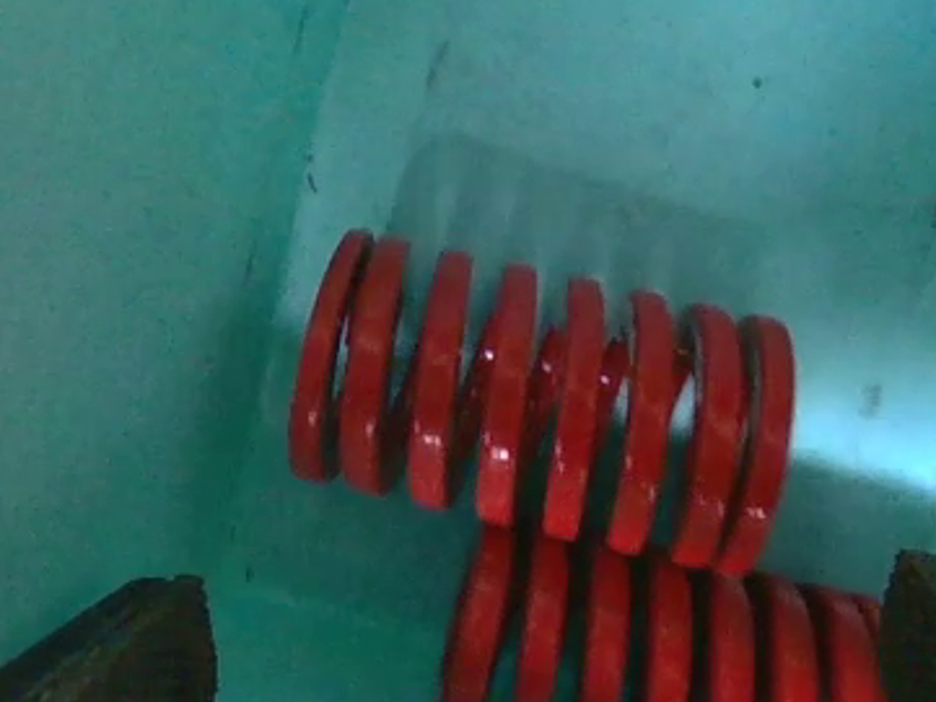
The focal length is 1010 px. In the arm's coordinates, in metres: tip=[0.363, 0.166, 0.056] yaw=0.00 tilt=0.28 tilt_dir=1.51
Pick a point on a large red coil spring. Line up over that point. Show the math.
Large red coil spring: at (530, 395)
Where the gripper would land: (528, 527)
Gap right in the picture ≈ 0.000 m
Gap up in the picture ≈ 0.017 m
Picture right, in the arm's axes = (cos(yaw), sin(yaw)) = (cos(0.00), sin(0.00)) = (1.000, 0.000)
Picture up, in the arm's axes = (-sin(yaw), cos(yaw)) = (0.000, 1.000)
Move = gap right × picture right + gap up × picture up = 0.000 × (1.000, 0.000) + 0.017 × (0.000, 1.000) = (0.000, 0.017) m
New position = tip + move = (0.363, 0.166) + (0.000, 0.017) = (0.363, 0.183) m
Distance to move = √(0.000² + 0.017²) = 0.017 m
Lined up already (within 0.02 m)? 0.017 < 0.02, so yes
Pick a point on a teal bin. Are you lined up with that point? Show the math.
Teal bin: at (885, 1)
Where the gripper would land: (528, 527)
Gap right in the picture ≈ 0.044 m
Gap up in the picture ≈ 0.059 m
Picture right, in the arm's axes = (cos(yaw), sin(yaw)) = (cos(0.00), sin(0.00)) = (1.000, 0.000)
Picture up, in the arm's axes = (-sin(yaw), cos(yaw)) = (0.000, 1.000)
Move = gap right × picture right + gap up × picture up = 0.044 × (1.000, 0.000) + 0.059 × (0.000, 1.000) = (0.044, 0.059) m
New position = tip + move = (0.363, 0.166) + (0.044, 0.059) = (0.407, 0.225) m
Distance to move = √(0.044² + 0.059²) = 0.074 m
Lined up (within 0.02 m)? 0.074 ≥ 0.02, so no
